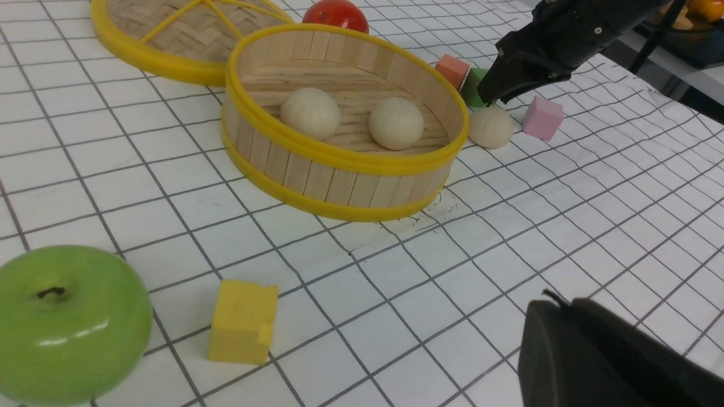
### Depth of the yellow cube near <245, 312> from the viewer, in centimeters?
29.6 cm.

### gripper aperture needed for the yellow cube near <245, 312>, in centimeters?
3.4 cm.

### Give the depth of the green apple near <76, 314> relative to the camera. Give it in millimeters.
234 mm.

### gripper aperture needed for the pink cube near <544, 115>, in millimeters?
42 mm.

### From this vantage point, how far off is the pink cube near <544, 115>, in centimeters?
60.4 cm.

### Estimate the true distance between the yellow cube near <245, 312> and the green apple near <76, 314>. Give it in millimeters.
89 mm.

